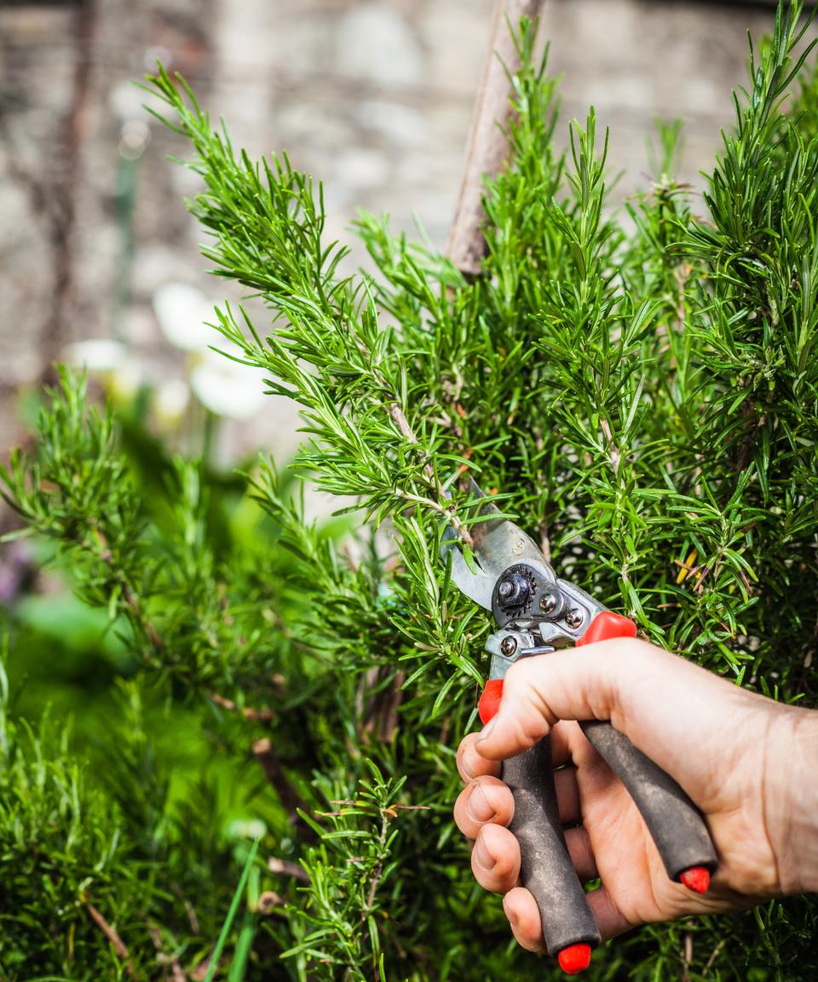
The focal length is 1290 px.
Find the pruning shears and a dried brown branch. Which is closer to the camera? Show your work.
Pruning shears: pixel (528, 775), depth ≈ 52.1 cm
Dried brown branch: pixel (282, 783), depth ≈ 63.9 cm
Depths: 52.1 < 63.9
Closer: pruning shears
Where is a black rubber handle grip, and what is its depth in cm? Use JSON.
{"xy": [546, 851], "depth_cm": 50.2}
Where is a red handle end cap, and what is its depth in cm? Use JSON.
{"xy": [607, 628], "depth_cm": 49.4}
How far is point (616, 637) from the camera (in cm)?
49.2
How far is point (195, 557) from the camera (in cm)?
67.1
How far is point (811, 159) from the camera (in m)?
0.49
